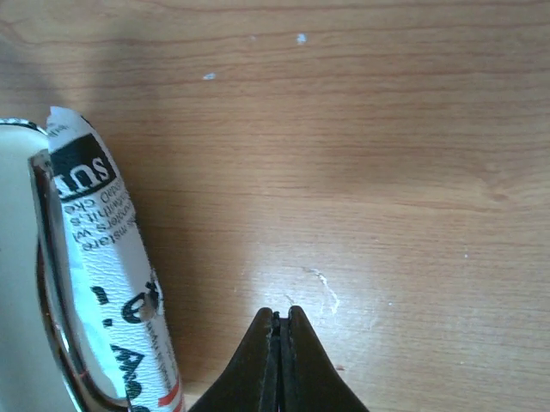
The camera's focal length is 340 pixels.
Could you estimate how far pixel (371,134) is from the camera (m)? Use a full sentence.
Pixel (371,134) has a depth from the camera of 0.110 meters.

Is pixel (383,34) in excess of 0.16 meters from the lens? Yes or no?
no

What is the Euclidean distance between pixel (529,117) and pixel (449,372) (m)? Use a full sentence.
A straight line from pixel (529,117) to pixel (449,372) would be 0.097 meters long.

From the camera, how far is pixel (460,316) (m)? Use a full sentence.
Pixel (460,316) appears at a camera distance of 0.121 meters.

